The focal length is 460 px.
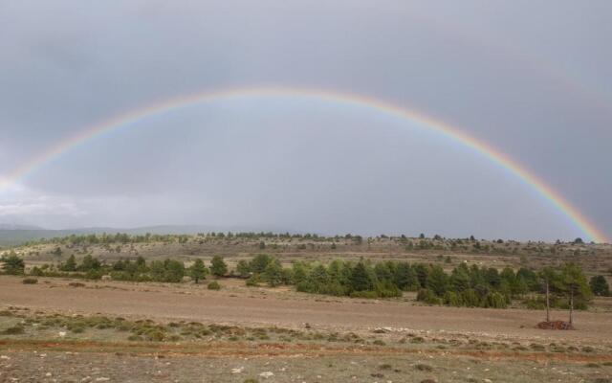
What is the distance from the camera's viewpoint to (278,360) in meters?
23.4

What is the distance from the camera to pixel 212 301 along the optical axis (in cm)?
6006

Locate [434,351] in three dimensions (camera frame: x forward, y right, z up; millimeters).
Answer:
(29062, 8133, -10129)

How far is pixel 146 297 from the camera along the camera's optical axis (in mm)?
60750

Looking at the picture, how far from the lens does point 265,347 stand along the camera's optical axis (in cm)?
2838

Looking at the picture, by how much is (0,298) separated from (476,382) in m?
54.3

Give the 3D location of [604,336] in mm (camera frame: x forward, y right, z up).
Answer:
(43719, 28426, -13781)

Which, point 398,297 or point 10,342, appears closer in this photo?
point 10,342

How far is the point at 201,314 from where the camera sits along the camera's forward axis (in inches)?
1873

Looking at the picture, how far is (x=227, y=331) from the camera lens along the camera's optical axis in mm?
33969

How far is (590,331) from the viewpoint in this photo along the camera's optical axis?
4716 centimetres

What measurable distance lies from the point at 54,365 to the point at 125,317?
21967 mm

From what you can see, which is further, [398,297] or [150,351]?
[398,297]

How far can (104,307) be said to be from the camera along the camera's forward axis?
4850cm

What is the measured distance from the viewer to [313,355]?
25.7 meters

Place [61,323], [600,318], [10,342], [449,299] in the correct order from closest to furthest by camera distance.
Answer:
[10,342]
[61,323]
[600,318]
[449,299]

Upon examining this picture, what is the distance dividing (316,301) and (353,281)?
14.9 m

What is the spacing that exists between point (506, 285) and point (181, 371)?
71168 mm

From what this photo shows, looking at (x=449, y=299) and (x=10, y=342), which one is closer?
(x=10, y=342)

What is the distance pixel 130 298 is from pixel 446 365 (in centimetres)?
4571

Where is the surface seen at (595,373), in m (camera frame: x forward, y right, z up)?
(22.45, 14.13, -8.90)

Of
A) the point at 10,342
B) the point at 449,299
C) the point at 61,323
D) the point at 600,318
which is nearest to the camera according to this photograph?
the point at 10,342

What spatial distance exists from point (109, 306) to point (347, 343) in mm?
30072
